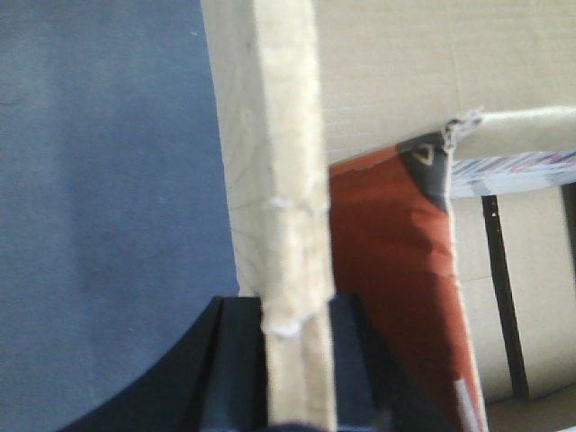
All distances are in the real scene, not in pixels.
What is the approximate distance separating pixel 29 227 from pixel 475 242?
0.419 metres

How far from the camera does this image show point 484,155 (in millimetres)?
140

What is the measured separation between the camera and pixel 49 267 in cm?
45.1

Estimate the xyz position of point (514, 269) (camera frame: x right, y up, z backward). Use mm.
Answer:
(148, -46, -280)

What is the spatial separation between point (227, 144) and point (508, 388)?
0.236m

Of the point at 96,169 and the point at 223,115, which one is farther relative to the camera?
the point at 96,169

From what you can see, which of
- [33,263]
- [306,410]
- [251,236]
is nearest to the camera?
[306,410]

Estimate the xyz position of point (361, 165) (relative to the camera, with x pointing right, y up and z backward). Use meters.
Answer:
(0.027, 0.010, -0.143)

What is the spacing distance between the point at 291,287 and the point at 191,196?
42.7 cm

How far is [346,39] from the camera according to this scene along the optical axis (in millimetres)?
273

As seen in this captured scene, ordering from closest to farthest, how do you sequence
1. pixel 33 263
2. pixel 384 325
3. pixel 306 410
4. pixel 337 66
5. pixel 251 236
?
1. pixel 306 410
2. pixel 251 236
3. pixel 384 325
4. pixel 337 66
5. pixel 33 263

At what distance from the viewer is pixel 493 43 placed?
11.18 inches

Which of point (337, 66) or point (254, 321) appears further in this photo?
point (337, 66)

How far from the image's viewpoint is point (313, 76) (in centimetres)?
7.5

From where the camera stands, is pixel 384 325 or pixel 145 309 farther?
pixel 145 309

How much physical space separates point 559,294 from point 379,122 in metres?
0.160

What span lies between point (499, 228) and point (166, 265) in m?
0.325

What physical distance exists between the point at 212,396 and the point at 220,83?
4.08 inches

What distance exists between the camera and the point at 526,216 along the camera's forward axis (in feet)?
0.933

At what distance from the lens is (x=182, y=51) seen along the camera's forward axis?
532 mm

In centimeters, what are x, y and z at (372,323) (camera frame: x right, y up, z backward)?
(2.0, -2.7, -9.5)

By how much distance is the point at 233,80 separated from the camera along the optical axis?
0.109 m

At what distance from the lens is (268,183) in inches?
3.14
